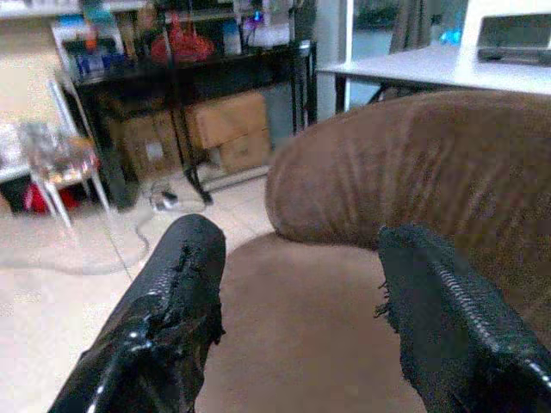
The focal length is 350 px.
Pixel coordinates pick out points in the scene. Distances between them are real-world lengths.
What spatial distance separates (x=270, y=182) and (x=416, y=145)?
0.35 m

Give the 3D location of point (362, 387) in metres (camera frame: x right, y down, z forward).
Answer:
(0.130, 0.278, 0.525)

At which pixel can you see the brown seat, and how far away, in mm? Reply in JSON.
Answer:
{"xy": [301, 345], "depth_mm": 591}

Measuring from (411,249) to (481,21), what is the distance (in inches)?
62.15

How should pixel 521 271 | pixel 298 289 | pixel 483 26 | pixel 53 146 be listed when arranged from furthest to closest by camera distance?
pixel 53 146 > pixel 483 26 > pixel 298 289 > pixel 521 271

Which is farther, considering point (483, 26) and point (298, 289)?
point (483, 26)

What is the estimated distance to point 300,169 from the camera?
0.83 metres

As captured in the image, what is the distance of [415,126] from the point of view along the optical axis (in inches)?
29.36

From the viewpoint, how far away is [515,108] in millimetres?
626

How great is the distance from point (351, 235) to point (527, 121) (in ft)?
1.38

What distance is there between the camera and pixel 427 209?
0.71 metres

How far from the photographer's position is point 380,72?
1.00 meters

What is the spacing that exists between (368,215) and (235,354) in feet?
1.41

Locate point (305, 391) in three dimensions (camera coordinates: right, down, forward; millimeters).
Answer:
(43, 284, 523)

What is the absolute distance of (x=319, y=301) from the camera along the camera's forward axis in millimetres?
676

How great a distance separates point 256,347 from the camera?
59.9 centimetres

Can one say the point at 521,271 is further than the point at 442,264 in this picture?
Yes

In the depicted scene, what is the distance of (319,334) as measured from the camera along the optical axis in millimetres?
608
